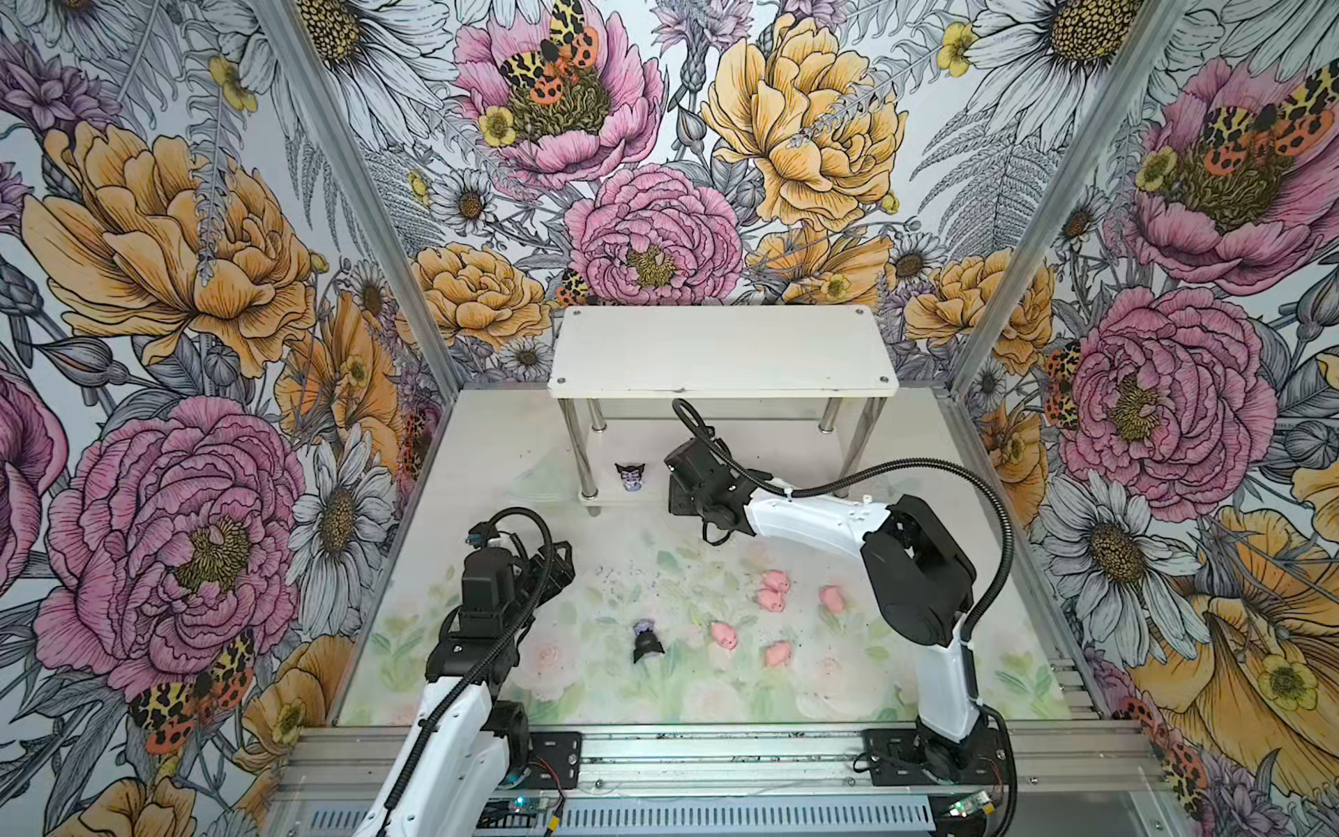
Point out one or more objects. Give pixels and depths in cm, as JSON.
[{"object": "purple black-eared figure toy", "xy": [631, 478], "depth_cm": 93.0}, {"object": "black purple figure toy", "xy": [646, 642], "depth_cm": 83.8}, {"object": "white two-tier shelf", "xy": [597, 356], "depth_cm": 79.6}]
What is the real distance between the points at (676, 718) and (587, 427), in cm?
54.2
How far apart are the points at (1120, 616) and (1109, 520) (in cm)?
14.9
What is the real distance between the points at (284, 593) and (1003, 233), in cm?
132.8
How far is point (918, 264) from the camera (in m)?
1.043
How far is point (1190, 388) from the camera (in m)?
0.714
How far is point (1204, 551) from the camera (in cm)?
69.8
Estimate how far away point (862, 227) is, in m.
0.986
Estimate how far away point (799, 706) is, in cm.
80.2
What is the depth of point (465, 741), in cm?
53.4
